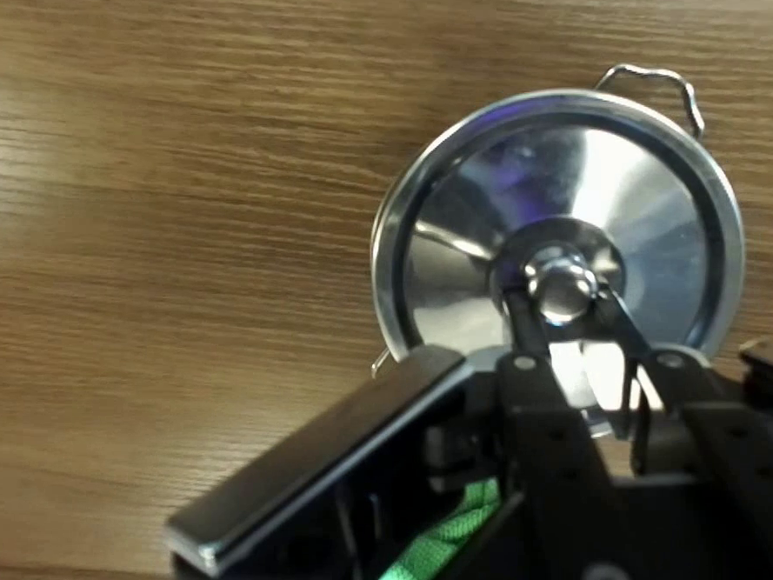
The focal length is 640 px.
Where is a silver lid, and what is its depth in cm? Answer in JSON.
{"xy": [568, 172], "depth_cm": 17.3}
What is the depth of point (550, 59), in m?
0.22
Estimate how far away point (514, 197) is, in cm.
17.5
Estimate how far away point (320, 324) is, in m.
0.26
